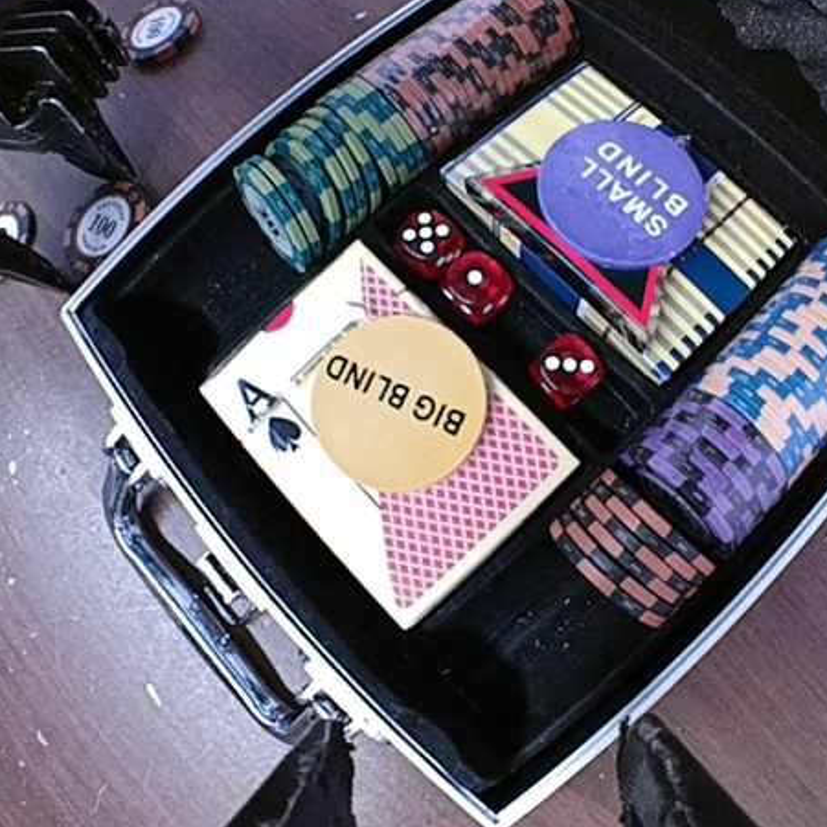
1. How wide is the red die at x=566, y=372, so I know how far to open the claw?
about 2 centimeters
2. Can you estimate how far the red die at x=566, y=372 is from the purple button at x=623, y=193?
about 5 centimeters
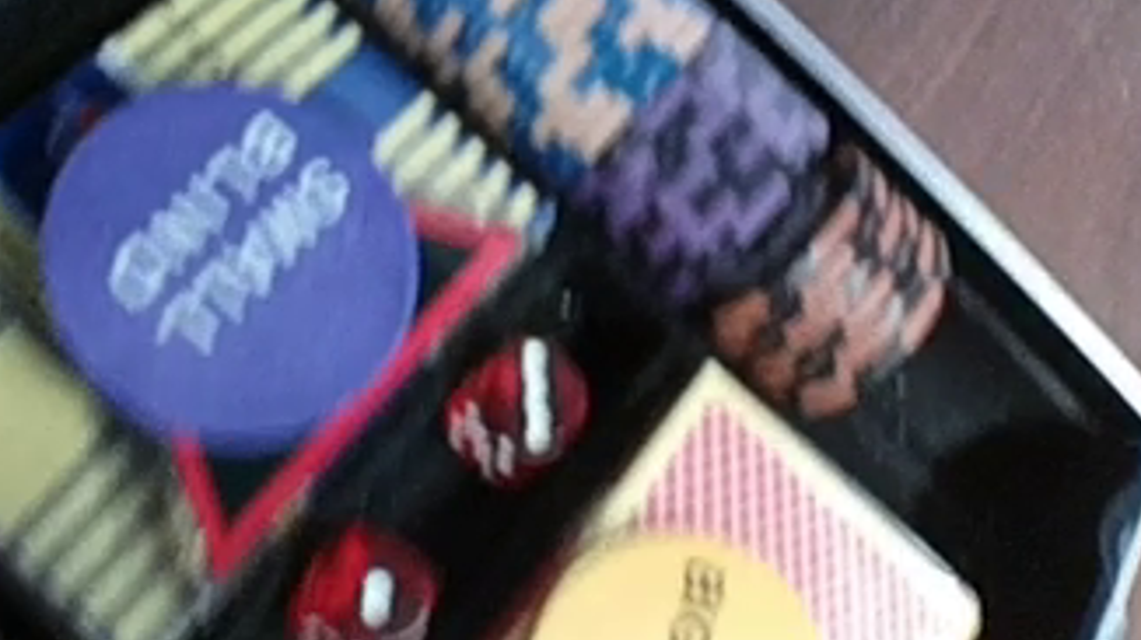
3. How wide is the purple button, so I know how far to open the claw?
about 5 centimeters
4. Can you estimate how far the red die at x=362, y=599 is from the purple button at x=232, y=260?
about 5 centimeters
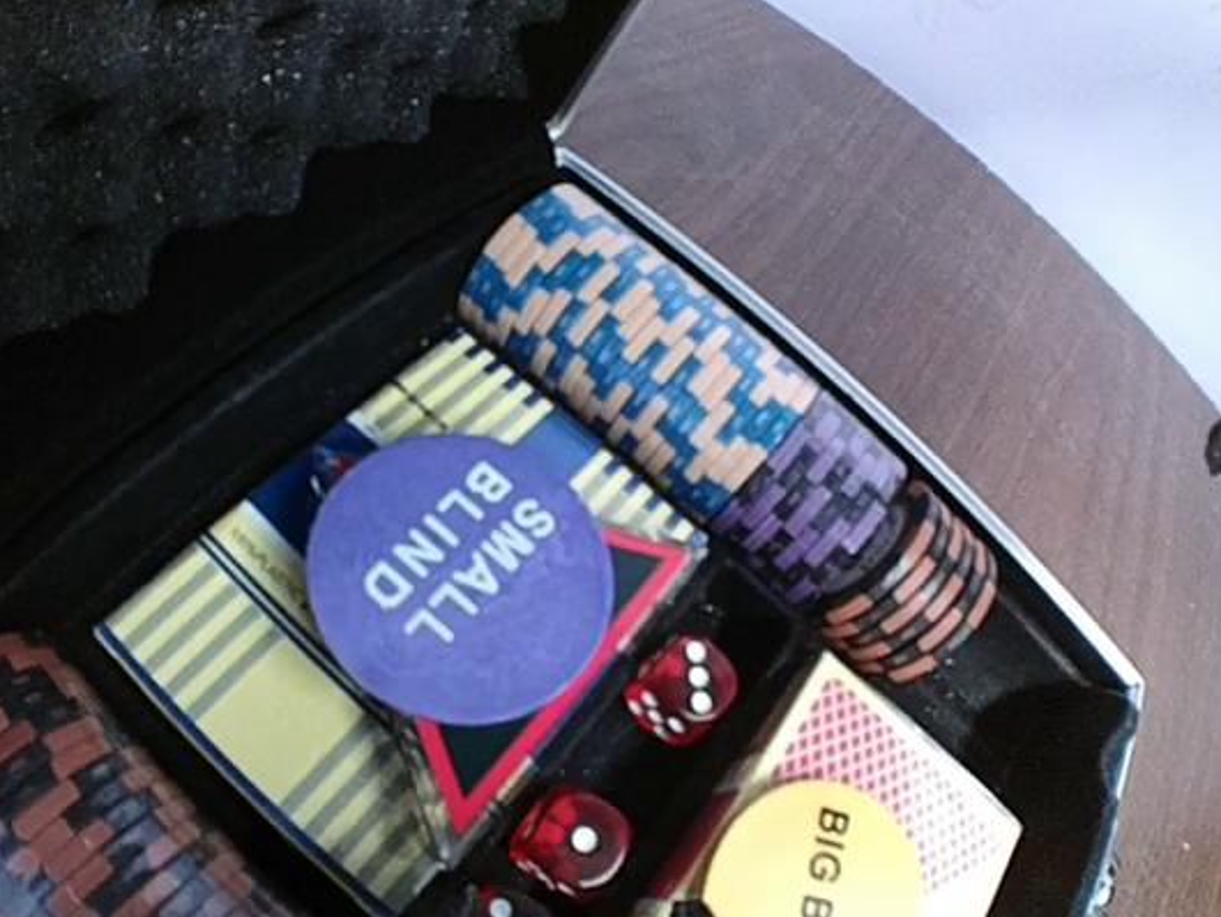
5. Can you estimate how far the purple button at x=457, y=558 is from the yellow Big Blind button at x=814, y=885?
about 8 centimeters
